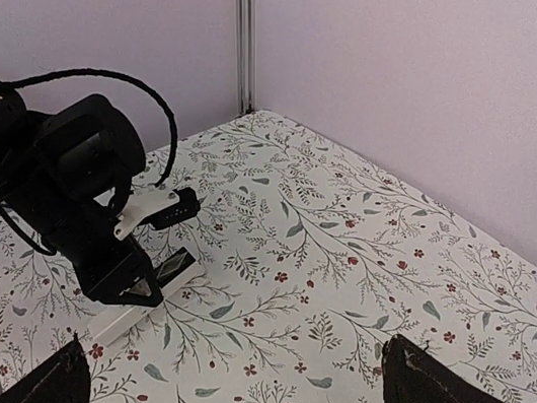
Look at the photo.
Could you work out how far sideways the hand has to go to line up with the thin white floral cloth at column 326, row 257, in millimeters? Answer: 133 mm right
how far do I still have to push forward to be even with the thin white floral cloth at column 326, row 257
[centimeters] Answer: 31.0 cm
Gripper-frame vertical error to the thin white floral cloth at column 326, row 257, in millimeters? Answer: 199 mm down
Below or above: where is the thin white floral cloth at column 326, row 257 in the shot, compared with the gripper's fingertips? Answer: above
